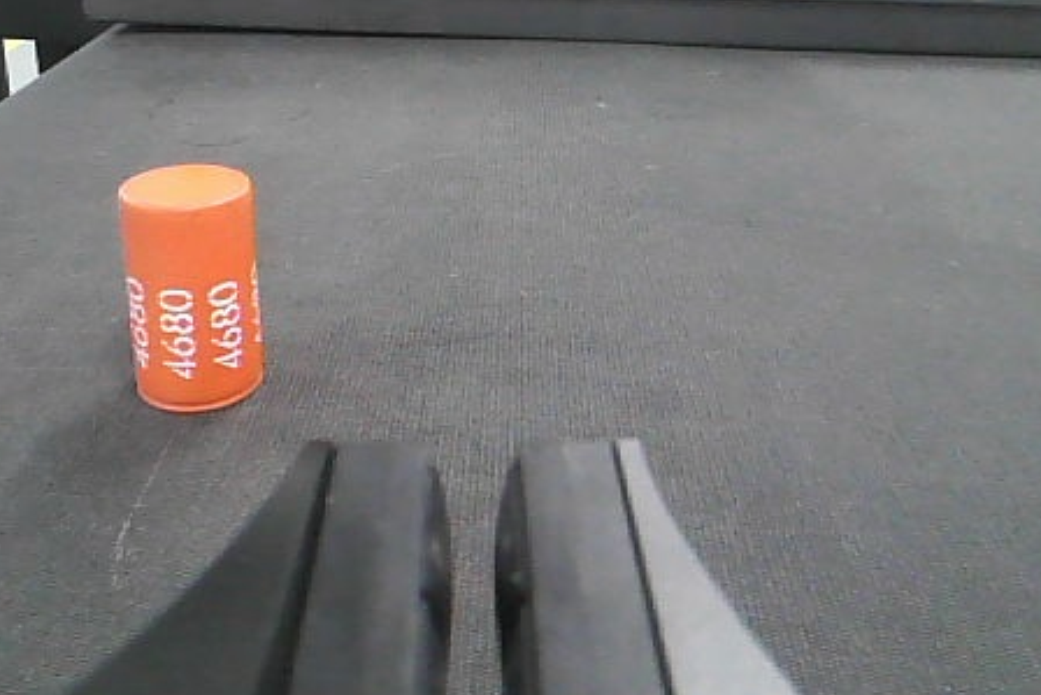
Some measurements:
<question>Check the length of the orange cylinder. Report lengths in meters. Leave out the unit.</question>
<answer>0.090</answer>
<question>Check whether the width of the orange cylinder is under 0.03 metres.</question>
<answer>no</answer>
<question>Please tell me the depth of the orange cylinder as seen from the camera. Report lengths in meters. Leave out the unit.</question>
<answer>0.396</answer>
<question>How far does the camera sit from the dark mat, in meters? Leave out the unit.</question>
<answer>0.522</answer>
